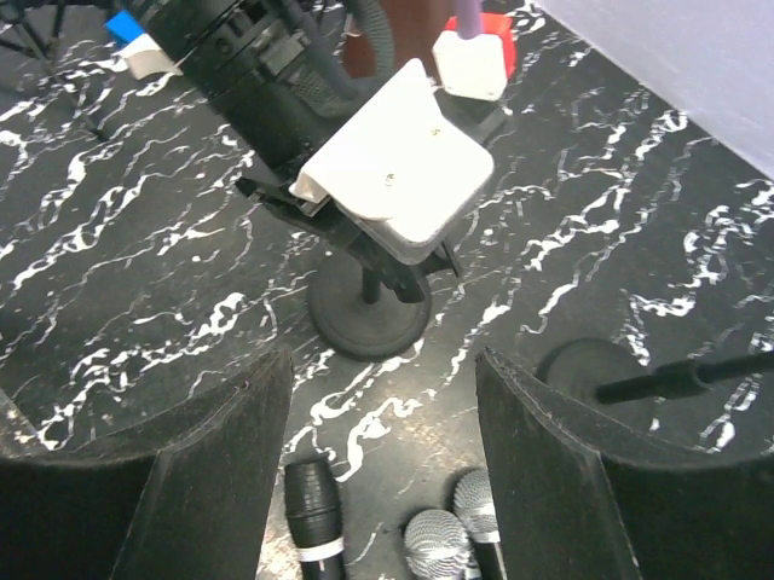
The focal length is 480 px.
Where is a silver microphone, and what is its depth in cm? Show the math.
Pixel: (437, 537)
Edges: (405, 544), (469, 544)
Apparent size = 469 − 405 = 64 px
True size ≈ 4.9 cm
Distance from the camera = focal length × true size / apparent size = 480 × 4.9 / 64 = 36.8 cm
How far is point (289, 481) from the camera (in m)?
0.368
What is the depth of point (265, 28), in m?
0.181
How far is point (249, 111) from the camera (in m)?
0.197
